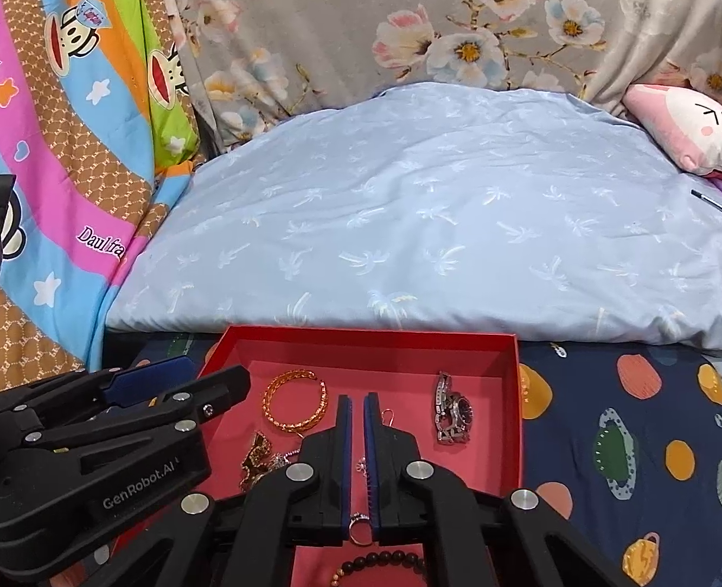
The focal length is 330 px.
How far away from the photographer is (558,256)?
11.45 inches

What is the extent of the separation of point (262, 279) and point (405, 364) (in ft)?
0.61

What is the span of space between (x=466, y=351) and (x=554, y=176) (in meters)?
0.37

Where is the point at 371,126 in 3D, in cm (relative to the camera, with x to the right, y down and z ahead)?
(2.6, -41.1, 75.3)

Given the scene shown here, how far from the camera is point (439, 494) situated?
64 millimetres

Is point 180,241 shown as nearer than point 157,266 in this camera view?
No

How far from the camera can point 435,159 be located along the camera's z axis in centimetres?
52.0

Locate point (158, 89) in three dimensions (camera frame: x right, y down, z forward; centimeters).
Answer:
(-53.8, -56.9, 66.2)

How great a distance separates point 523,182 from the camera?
42.3 cm

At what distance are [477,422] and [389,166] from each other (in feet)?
1.39

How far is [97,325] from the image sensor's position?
38.1 centimetres

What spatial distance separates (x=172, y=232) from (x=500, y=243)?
52.3 centimetres

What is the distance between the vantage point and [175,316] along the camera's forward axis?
345mm

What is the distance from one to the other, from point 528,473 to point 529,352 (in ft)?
0.34

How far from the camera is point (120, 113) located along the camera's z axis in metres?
0.53

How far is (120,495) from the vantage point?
5.9 cm

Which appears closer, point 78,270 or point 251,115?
point 78,270

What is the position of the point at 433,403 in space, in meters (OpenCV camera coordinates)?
(0.055, 0.083, 0.241)

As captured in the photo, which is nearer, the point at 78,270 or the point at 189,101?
the point at 78,270

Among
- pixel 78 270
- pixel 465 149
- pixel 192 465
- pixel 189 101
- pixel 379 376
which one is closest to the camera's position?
pixel 192 465

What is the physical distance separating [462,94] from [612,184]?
525 mm

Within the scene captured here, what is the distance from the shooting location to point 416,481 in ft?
0.23

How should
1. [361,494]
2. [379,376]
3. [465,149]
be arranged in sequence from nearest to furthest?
[361,494] → [379,376] → [465,149]
